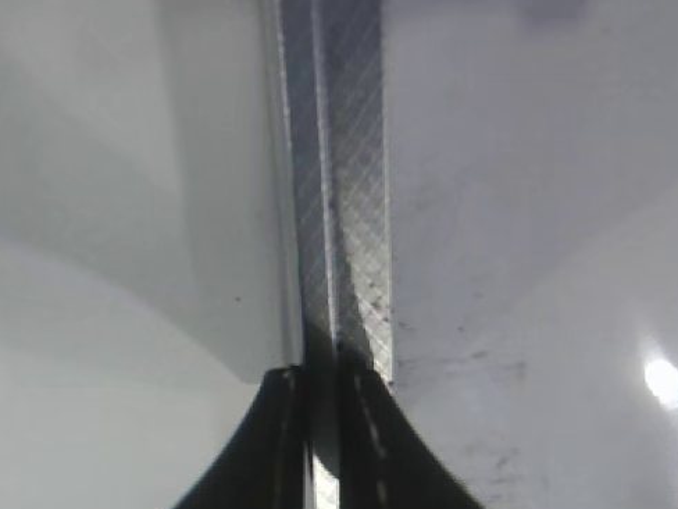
The vector from the point at column 589, row 82 to the frame rail located at column 336, row 207 has a length of 45 mm.
From the viewpoint of this photo, the frame rail located at column 336, row 207 is 109 mm away.
The depth at the point at column 378, row 255 is 114 mm.
The distance from the camera to the point at column 281, row 9 comes out to 99 mm.
From the viewpoint of this photo, the point at column 460, row 319 is 122 mm away.
From the camera's viewpoint, the farther of the point at column 528, row 504 and the point at column 120, row 4 is the point at column 528, row 504.
The straight-line distance between the point at column 57, row 22 and the point at column 281, row 9 is 32 mm.
